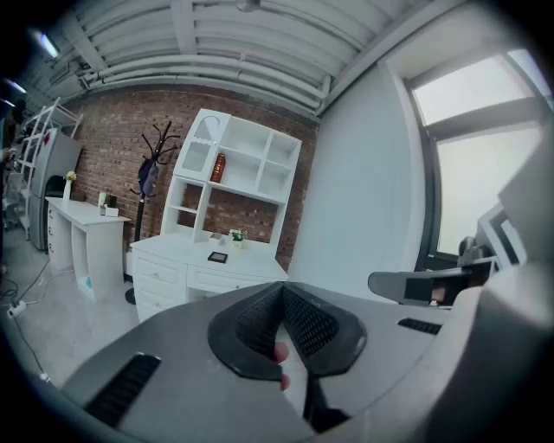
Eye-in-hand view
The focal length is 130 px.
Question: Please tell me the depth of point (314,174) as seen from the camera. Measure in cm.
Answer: 141.3 centimeters.

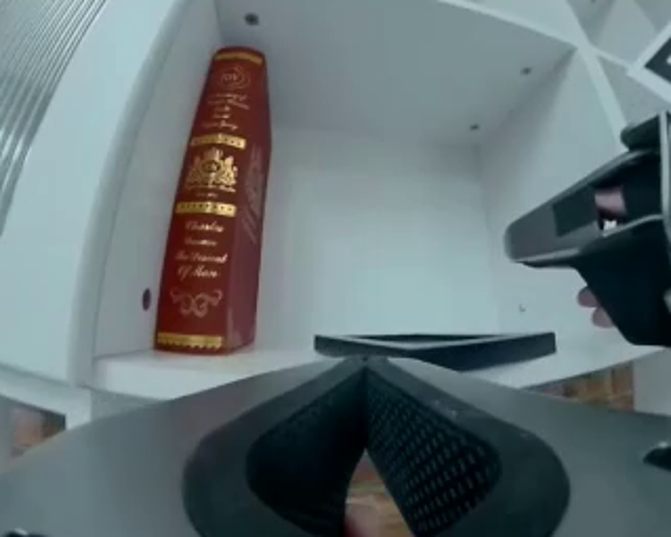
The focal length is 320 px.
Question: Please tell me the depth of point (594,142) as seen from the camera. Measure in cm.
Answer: 24.2 centimeters.

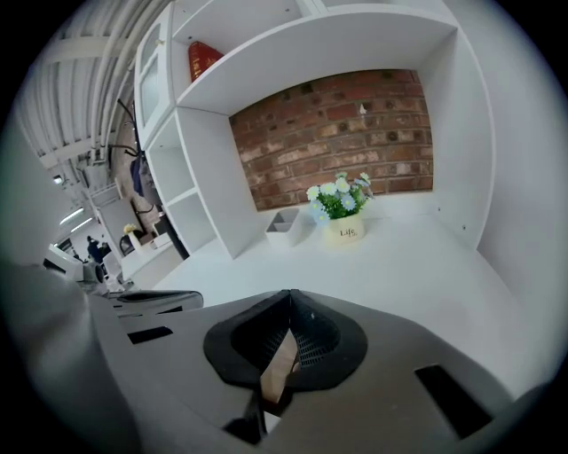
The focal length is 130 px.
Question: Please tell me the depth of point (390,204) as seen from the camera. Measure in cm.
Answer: 38.8 centimeters.

